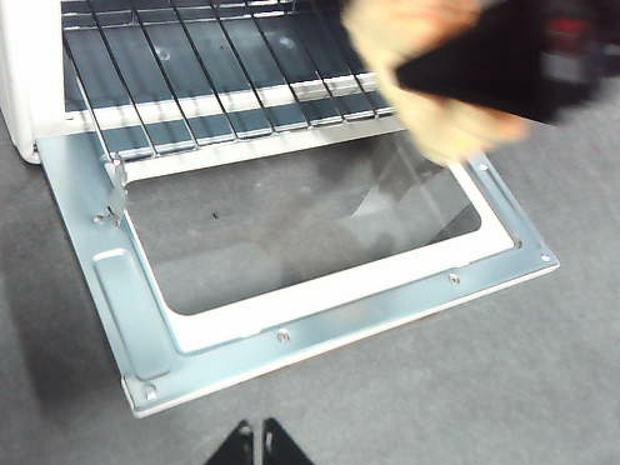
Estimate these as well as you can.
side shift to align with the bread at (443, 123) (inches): 3.4 right
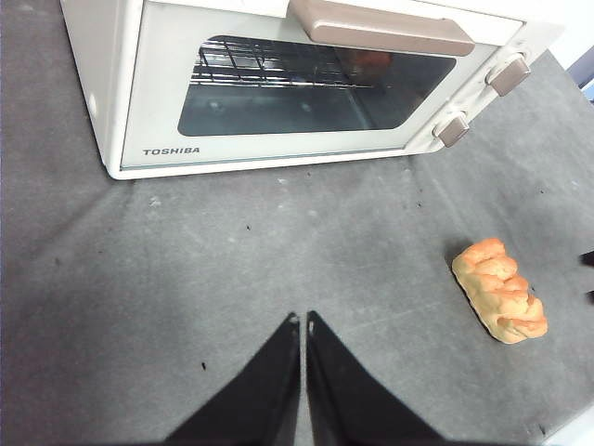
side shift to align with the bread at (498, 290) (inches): 7.5 right
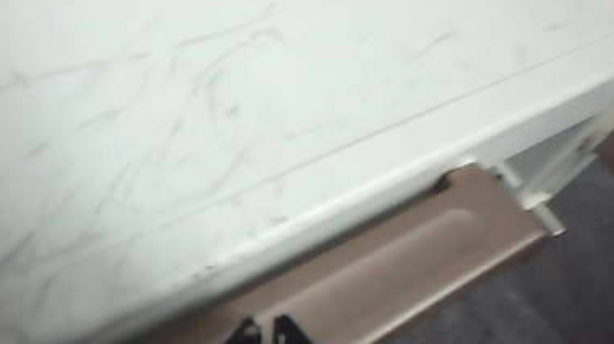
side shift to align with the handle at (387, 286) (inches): 1.1 right
